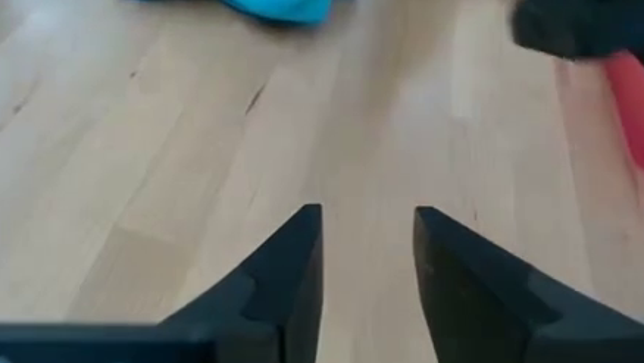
> Estimate the distance that separates point (588, 307) and point (43, 278). I need it in meters.
I'd say 0.250 m.
> Are the camera and point (588, 307) separated by more than 0.1 m? Yes or no?
No
> I want to know how far point (43, 278) is from the camera. I need it in meters.
0.240 m or so.
> So is point (58, 12) further from the camera than 0.6 m, would you say? Yes or no?
No
> Please estimate how far point (480, 36) lies from point (72, 171). I need it in meters.
0.357 m
